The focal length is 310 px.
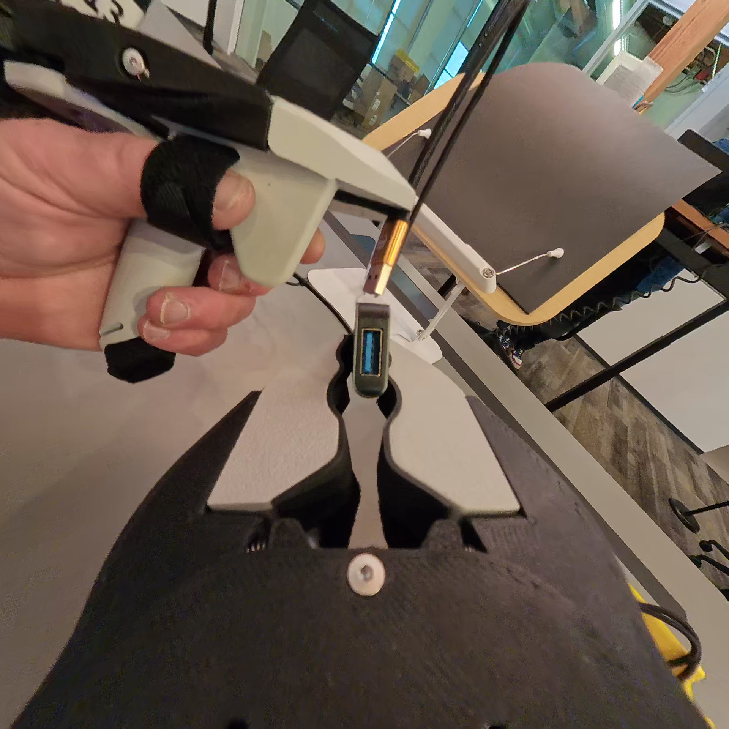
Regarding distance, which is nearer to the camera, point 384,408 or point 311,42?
point 384,408

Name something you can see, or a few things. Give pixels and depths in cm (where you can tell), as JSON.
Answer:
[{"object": "grey table", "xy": [79, 434], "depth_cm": 20.9}, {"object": "plug", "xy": [384, 252], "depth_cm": 11.7}, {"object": "white stand", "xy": [426, 349]}, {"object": "dark hub", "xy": [371, 315], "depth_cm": 9.1}]

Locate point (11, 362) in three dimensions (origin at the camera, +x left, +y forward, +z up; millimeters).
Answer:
(248, 215, 1)

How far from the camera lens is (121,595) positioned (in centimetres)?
5.0

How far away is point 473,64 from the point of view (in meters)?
0.128

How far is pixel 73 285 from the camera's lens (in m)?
0.131

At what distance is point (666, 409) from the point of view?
11.843 ft

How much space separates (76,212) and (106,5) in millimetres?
94

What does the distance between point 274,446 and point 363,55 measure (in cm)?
141.9

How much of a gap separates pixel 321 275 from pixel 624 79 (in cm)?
158.2

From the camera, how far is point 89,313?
13.9cm

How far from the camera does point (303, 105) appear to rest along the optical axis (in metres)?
1.126

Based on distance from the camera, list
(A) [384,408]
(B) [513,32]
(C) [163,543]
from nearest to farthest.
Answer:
(C) [163,543]
(A) [384,408]
(B) [513,32]

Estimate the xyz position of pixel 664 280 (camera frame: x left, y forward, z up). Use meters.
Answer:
(-1.362, 1.388, 0.382)

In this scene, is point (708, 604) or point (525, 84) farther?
point (708, 604)

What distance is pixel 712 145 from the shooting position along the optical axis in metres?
1.119

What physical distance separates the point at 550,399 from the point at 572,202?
96.38 inches

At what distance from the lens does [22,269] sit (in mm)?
116
